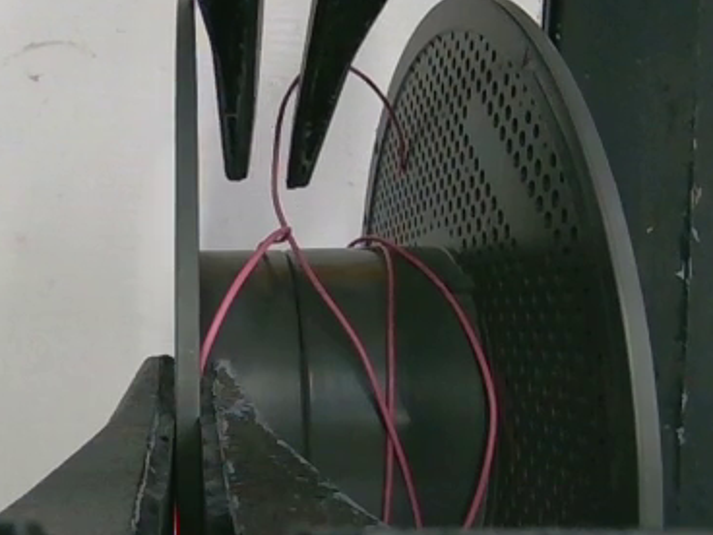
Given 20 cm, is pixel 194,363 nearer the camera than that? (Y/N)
Y.
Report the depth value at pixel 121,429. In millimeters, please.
103 mm.
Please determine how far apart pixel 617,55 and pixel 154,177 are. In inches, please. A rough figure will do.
9 in.
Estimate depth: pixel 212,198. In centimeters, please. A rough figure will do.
38 cm.
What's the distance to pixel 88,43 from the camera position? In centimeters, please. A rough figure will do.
38 cm.
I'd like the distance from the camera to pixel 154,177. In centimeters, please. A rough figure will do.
38 cm.
